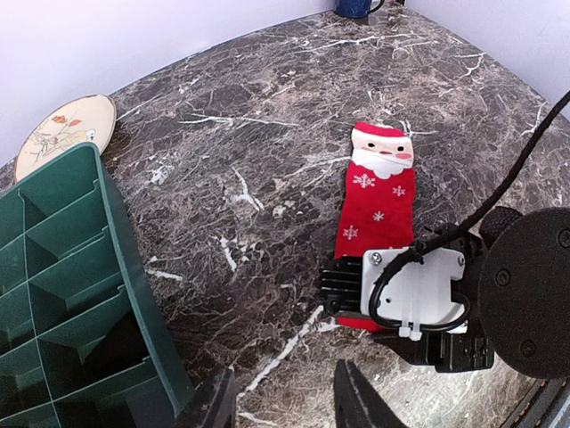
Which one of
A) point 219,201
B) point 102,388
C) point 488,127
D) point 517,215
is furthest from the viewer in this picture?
point 488,127

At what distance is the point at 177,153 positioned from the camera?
0.378 meters

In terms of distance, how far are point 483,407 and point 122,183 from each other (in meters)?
0.485

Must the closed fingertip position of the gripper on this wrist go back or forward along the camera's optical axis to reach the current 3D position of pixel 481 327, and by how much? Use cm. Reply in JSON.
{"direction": "forward", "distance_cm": 6.7}

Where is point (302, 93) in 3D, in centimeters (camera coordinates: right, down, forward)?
(3.7, -18.0, 42.7)

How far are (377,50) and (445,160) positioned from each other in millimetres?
272

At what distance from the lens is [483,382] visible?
221mm

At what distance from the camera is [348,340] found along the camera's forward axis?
0.258 meters

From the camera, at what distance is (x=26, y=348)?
0.651ft

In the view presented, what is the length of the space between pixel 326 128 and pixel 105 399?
15.83 inches

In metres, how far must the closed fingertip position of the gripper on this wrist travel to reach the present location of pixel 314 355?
0.178

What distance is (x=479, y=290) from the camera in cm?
9.5

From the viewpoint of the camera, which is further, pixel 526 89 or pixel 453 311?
pixel 526 89

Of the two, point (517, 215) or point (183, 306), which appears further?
point (183, 306)

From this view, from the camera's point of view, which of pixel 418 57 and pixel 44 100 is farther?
pixel 418 57

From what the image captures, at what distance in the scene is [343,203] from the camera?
329 mm

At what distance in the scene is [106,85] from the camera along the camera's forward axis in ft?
1.549

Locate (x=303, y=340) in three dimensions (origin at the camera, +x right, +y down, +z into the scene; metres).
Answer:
(0.023, 0.113, 0.260)

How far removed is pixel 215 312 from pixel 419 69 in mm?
500

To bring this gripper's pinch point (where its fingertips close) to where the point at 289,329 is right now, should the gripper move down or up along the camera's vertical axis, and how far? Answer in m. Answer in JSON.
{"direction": "down", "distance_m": 0.050}

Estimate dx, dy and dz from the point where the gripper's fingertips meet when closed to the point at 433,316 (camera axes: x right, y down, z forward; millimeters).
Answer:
(83, 2, 55)

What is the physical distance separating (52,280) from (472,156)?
1.736 feet

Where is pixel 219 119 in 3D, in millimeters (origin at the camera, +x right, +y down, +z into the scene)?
(-80, -134, 407)

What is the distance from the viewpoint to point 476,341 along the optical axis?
0.168 m

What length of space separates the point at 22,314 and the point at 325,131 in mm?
435

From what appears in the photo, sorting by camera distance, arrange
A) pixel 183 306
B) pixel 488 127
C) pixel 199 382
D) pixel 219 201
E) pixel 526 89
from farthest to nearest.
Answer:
pixel 526 89, pixel 488 127, pixel 219 201, pixel 183 306, pixel 199 382

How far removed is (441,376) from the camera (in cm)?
23.1
